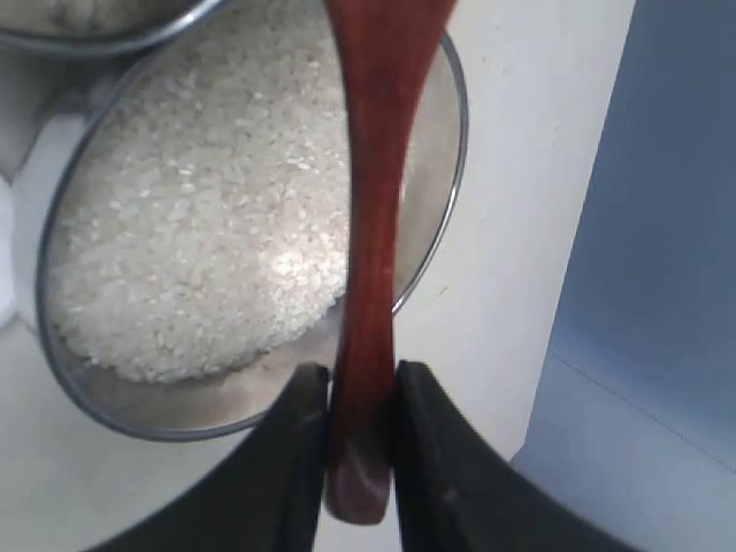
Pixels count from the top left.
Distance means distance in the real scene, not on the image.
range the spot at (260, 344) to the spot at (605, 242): 25 inches
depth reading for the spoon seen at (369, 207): 4 inches
